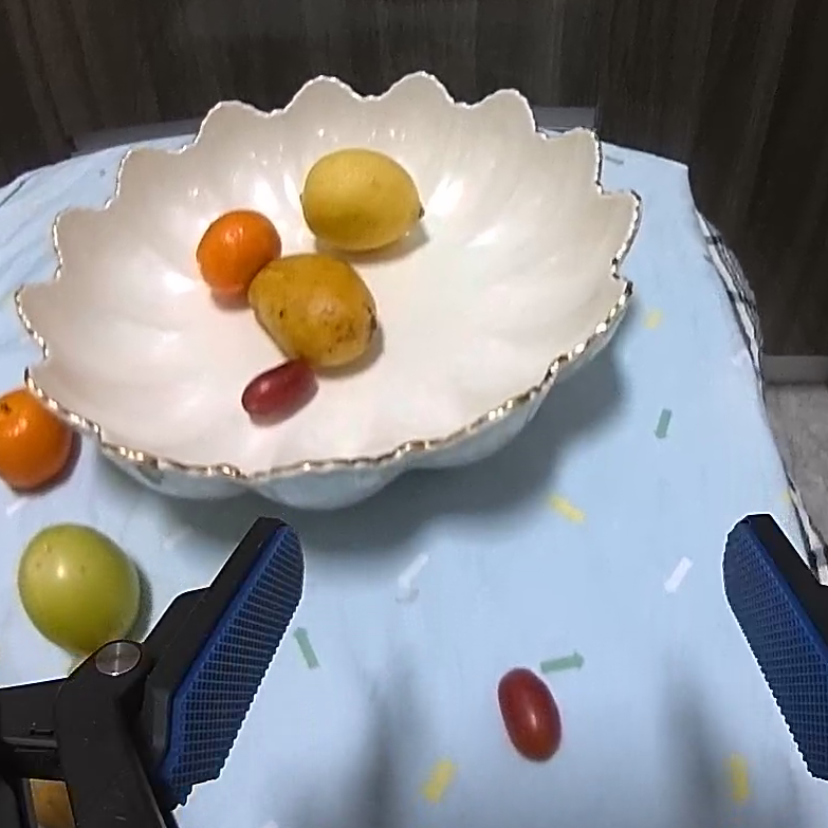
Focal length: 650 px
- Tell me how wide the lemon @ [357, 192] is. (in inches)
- Maybe 2.3 in.
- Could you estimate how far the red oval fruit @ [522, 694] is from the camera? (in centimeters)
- Around 18.6 cm.
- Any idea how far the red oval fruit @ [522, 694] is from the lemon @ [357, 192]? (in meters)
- approx 0.240 m
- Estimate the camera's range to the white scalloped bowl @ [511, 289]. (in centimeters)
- About 32.5 cm from the camera.
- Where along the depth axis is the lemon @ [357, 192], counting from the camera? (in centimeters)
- 31.4 cm or so.
